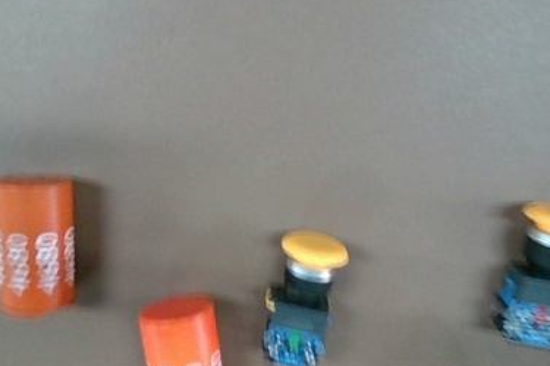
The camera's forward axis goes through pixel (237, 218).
Query: If the camera's axes are x right, y down, z forward, what are the coordinates of the yellow-capped button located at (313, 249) relative to the camera, in millimeters?
Result: (43, 18, 326)
Query: Measured from the camera, what are the coordinates of the orange cylinder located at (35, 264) along x right, y down, z forward? Please use millimeters.
Result: (-118, 27, 333)
